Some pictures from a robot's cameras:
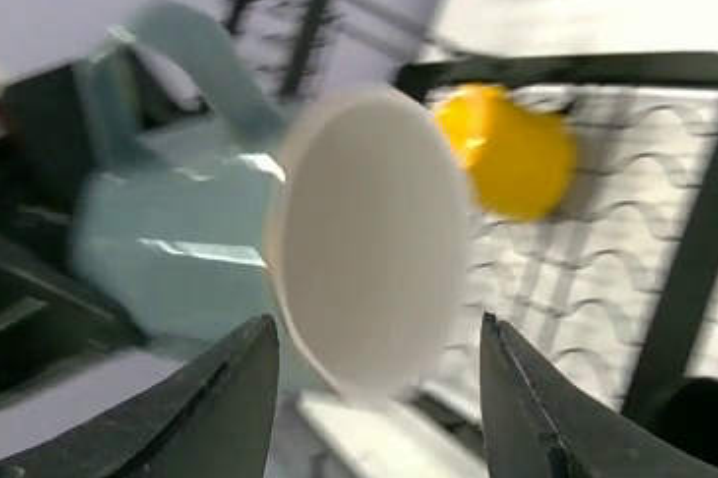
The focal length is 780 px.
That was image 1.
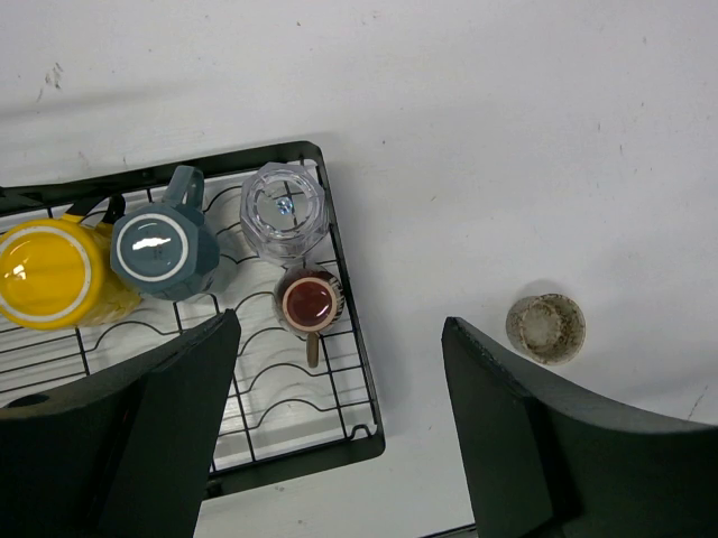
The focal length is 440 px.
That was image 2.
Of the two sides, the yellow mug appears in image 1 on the right.
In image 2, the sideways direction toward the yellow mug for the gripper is left.
